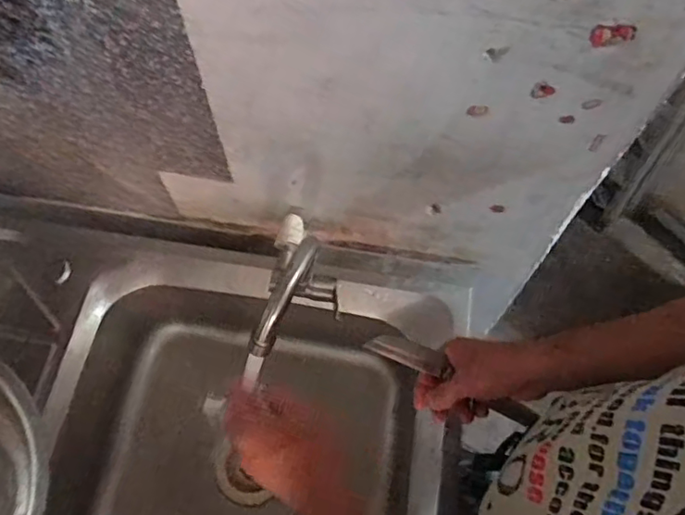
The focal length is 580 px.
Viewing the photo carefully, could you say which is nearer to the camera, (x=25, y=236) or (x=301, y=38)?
(x=301, y=38)

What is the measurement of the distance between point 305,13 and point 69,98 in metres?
0.289

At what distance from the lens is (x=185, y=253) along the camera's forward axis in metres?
0.766

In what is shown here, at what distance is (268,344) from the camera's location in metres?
0.500

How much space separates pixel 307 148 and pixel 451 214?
0.183 meters

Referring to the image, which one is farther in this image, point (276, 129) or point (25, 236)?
point (25, 236)

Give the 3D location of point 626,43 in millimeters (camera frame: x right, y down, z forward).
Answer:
(203, -153, 415)

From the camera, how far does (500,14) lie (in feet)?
1.328

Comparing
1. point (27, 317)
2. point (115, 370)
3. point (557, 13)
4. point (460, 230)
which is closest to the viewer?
point (557, 13)

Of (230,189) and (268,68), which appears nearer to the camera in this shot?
(268,68)

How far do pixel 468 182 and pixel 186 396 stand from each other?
0.539m

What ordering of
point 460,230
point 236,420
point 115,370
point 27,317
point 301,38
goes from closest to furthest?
point 301,38 < point 236,420 < point 460,230 < point 27,317 < point 115,370

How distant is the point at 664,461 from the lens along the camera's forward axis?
0.311 meters

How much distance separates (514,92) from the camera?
1.540 feet

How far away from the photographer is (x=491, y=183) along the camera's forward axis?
59.4 cm

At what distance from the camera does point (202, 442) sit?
86.5 cm

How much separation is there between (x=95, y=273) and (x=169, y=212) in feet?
0.420

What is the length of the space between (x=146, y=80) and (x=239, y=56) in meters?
0.105

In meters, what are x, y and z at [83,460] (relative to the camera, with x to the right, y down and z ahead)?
(-0.358, 0.281, 0.802)

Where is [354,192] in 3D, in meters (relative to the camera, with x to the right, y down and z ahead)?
(0.014, -0.073, 0.652)

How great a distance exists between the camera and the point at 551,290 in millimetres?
1883

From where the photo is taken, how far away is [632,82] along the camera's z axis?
1.459ft

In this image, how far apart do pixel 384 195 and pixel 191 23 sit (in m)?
0.278
